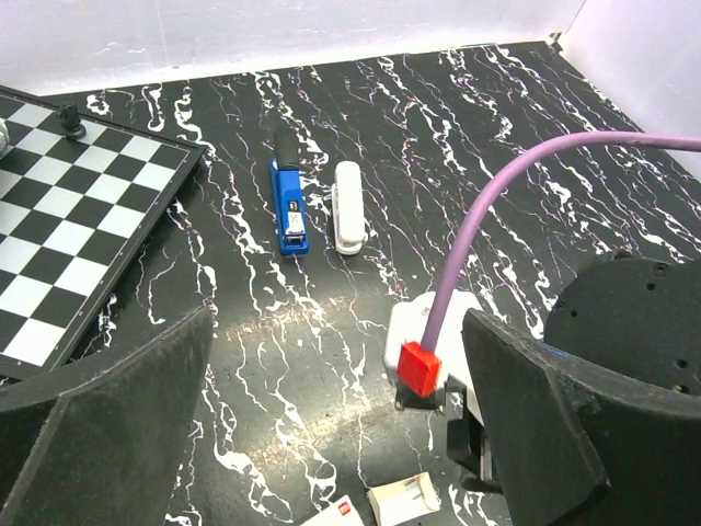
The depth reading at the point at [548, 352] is 4.0 inches.
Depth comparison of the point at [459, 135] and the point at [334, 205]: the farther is the point at [459, 135].
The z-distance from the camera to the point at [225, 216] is 19.8 inches.
